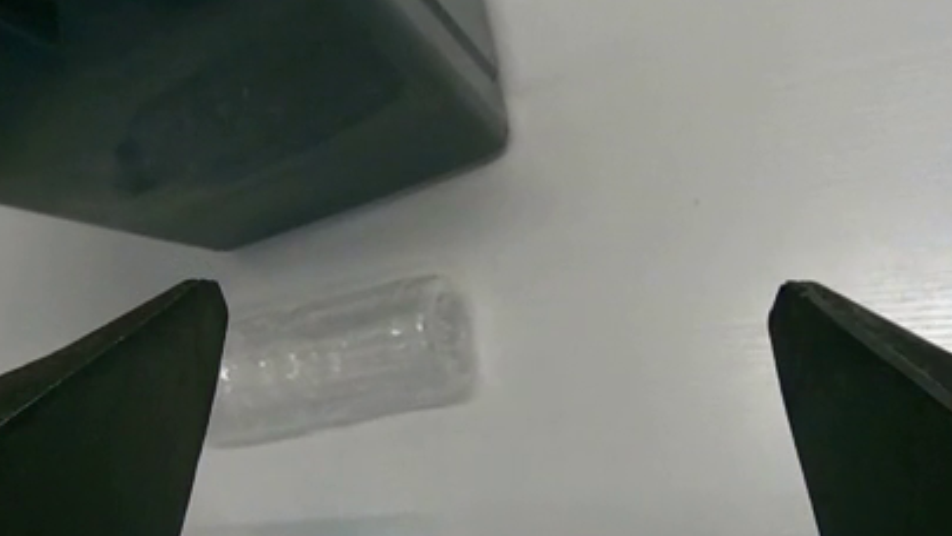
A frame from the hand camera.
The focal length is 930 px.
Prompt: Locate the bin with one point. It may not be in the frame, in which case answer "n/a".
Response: (212, 12)

